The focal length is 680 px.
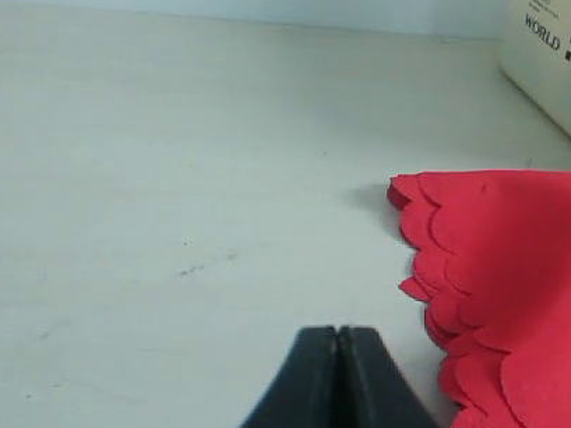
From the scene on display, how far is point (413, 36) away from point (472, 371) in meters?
0.425

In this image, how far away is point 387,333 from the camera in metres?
0.356

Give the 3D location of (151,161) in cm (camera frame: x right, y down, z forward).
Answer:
(-8.9, -3.6, 46.5)

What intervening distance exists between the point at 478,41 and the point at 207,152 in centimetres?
33.8

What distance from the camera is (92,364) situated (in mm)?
331

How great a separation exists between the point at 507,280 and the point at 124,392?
21.0 centimetres

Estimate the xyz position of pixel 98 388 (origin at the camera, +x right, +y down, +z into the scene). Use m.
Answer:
(-0.084, 0.078, 0.321)

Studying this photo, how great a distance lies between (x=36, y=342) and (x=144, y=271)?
0.066 metres

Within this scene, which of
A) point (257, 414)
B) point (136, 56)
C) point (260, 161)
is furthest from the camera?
point (136, 56)

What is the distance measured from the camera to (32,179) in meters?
0.441

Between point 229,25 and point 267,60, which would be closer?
point 267,60

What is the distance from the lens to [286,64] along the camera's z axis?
596 mm

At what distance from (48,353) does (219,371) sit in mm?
80

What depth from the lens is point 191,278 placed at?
1.245 ft

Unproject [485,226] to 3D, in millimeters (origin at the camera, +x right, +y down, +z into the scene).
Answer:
(125, 8, 422)

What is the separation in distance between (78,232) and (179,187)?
2.74 inches

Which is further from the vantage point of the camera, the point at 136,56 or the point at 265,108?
the point at 136,56

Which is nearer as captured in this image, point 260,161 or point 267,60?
point 260,161

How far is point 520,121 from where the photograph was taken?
1.786 feet

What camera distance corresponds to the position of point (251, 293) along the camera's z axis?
373mm

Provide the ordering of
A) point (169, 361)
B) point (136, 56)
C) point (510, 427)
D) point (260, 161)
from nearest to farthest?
point (510, 427) → point (169, 361) → point (260, 161) → point (136, 56)

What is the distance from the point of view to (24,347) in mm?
337

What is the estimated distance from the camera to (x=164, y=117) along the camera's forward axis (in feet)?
1.679
